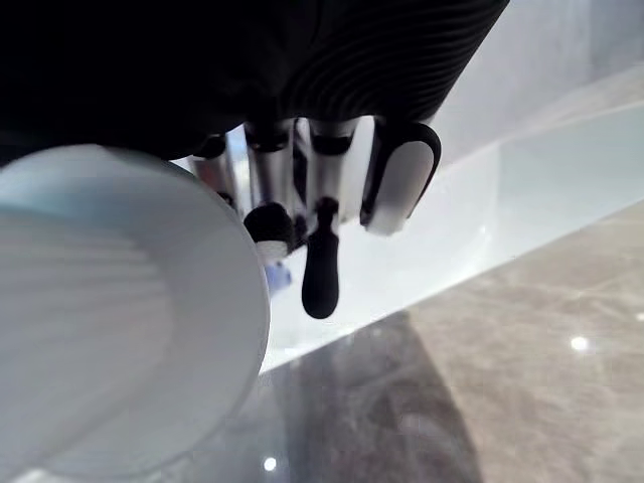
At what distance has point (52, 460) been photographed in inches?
2.39

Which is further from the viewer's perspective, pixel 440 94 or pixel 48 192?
pixel 440 94

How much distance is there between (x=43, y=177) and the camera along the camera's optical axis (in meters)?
0.05

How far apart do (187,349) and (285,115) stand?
0.06 metres

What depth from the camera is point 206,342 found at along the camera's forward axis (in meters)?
0.07

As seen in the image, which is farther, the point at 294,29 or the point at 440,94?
the point at 440,94

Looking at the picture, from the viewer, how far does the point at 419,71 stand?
0.07m

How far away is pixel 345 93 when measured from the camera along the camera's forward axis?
67 mm

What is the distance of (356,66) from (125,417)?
0.09 meters

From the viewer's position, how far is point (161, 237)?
0.208 feet

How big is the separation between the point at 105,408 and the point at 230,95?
0.216 feet

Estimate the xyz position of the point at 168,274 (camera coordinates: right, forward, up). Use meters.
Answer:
(-0.031, 0.064, -0.005)

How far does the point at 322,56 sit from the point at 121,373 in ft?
0.24

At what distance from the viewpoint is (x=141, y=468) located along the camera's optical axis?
0.06 m

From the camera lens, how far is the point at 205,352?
0.07 metres

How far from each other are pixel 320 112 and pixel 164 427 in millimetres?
77

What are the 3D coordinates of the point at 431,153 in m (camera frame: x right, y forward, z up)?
(0.033, 0.085, 0.028)

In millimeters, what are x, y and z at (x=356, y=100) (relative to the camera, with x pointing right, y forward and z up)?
(10, 69, 35)

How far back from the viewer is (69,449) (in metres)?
0.06
